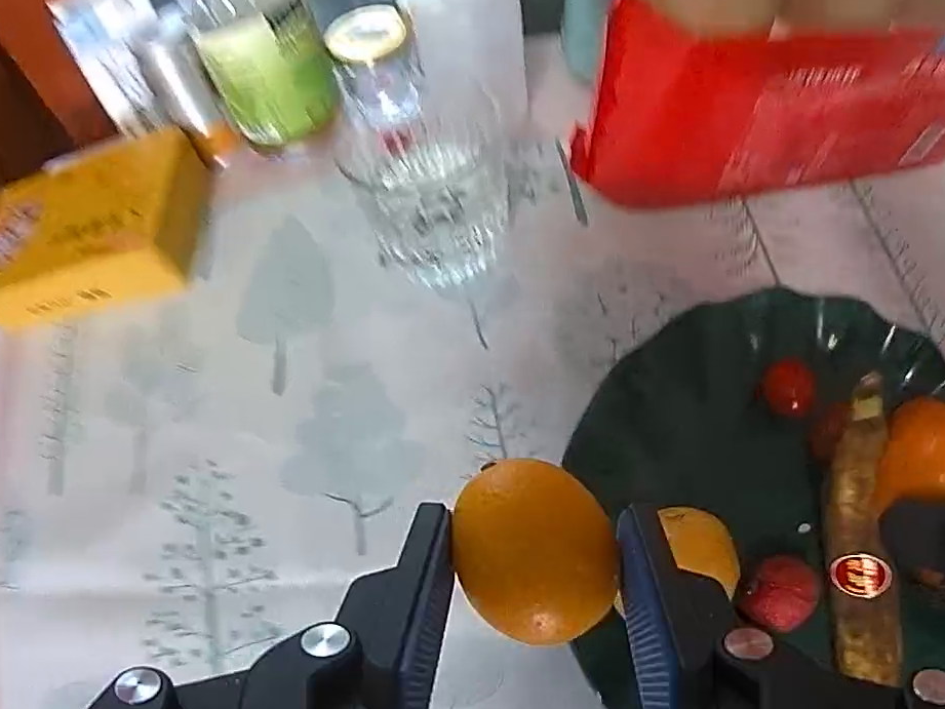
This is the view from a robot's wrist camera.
**Question:** What horizontal direction, left or right, takes the yellow fruit @ 532,542 to the yellow box @ 105,227 in this picture?
1. right
2. left
**Answer:** 2

**Question:** How does the green plate @ 680,427 compare with the yellow fruit @ 532,542 in distance from the camera? Pick farther or closer.
1. closer
2. farther
**Answer:** 2

**Question:** right or left: where does the yellow box @ 105,227 have to go to get to the green plate @ 680,427?
1. right
2. left
**Answer:** 1

**Question:** Given the yellow fruit @ 532,542, is the small red fruit @ 783,589 left or right of it in the image?
1. right
2. left
**Answer:** 1

